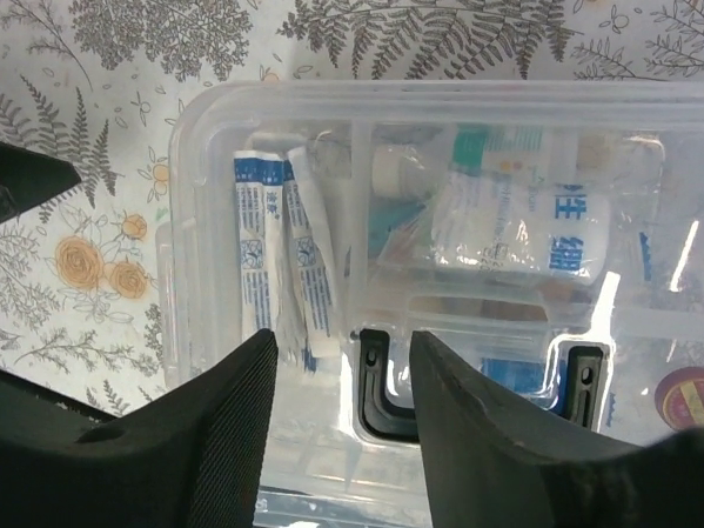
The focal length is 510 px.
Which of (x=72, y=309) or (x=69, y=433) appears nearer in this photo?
(x=72, y=309)

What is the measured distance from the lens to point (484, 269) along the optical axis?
171mm

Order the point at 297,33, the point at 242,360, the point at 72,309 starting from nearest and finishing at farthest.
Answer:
the point at 242,360 < the point at 297,33 < the point at 72,309

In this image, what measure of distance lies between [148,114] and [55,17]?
0.085 metres

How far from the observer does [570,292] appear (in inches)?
6.62

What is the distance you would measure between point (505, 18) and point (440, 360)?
224 mm

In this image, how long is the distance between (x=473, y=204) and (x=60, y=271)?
324mm

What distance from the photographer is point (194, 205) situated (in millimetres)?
194

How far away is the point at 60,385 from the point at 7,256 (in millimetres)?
107

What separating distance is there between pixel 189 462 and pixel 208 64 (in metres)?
0.287

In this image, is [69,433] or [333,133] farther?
[69,433]

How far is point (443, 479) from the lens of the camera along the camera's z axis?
0.099m

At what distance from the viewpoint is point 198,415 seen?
80 mm

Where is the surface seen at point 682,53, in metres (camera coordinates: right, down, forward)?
(0.165, -0.105, 0.255)

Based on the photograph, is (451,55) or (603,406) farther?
(451,55)

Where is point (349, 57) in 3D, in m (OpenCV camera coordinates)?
(-0.002, -0.117, 0.289)

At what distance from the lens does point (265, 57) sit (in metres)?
0.299

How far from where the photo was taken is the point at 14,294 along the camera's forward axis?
382 mm

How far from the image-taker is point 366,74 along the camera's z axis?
28.9cm

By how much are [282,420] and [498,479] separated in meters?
0.174

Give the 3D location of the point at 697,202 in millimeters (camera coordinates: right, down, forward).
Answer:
(143, -25, 211)

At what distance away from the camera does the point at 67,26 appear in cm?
32.0

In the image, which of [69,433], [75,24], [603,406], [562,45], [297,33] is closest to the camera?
[603,406]
